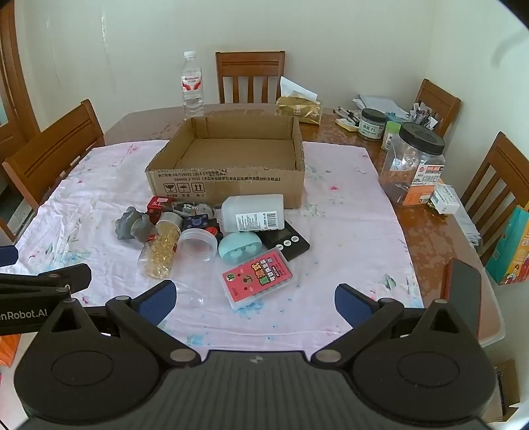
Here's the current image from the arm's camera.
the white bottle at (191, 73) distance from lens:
0.570 m
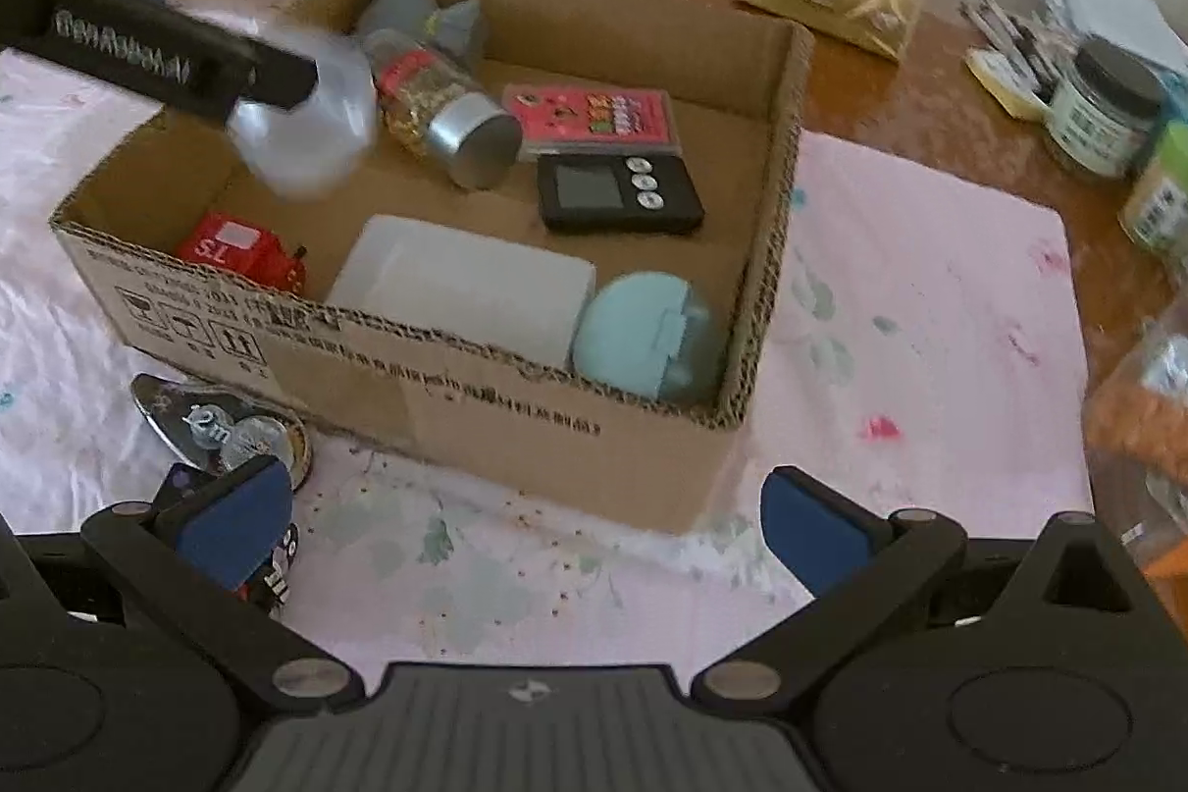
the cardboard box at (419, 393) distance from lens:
0.215 m
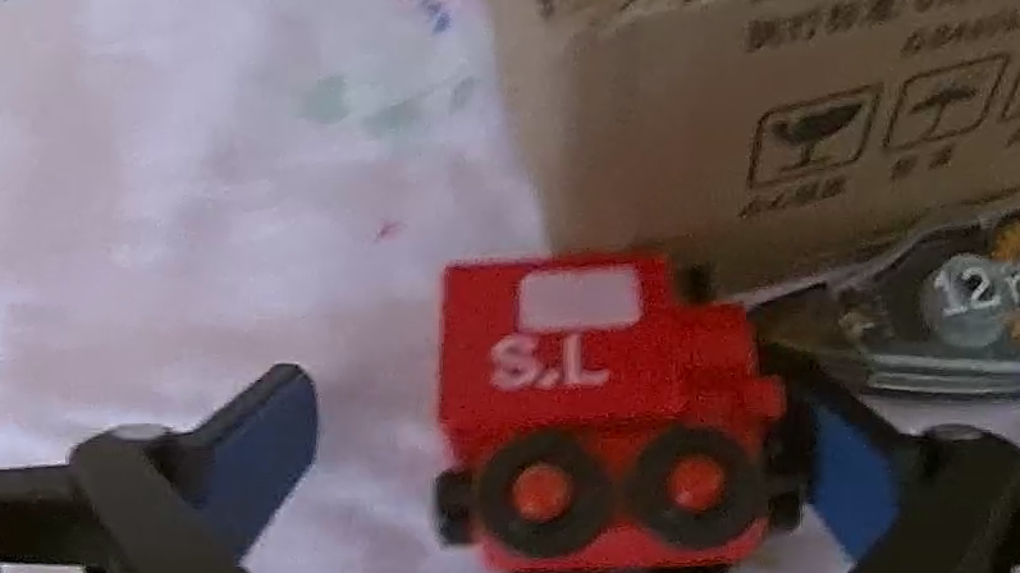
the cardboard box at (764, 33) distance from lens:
0.118 m
